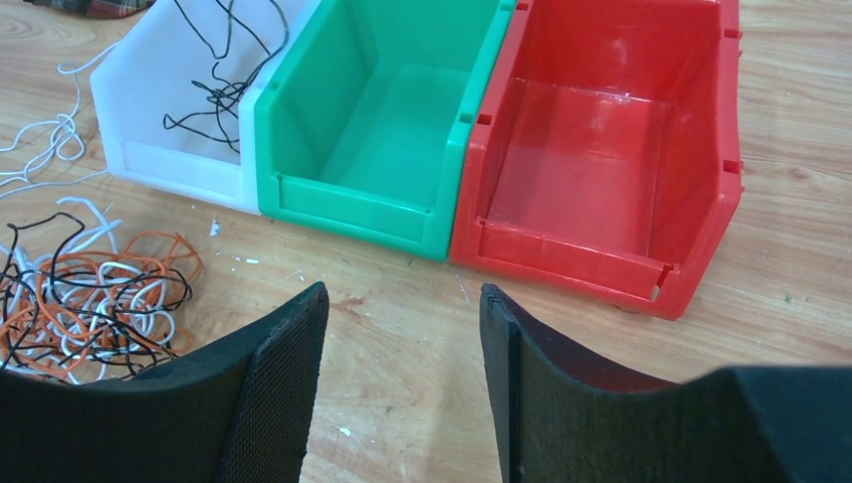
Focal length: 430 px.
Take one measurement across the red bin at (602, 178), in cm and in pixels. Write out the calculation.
Actual span ≈ 12.1 cm
Edges: (484, 102), (741, 170)
Apparent span = √((741 − 484)² + (170 − 102)²) = 266 px
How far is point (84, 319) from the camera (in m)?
0.227
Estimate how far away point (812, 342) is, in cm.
22.5
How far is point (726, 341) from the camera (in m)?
0.230
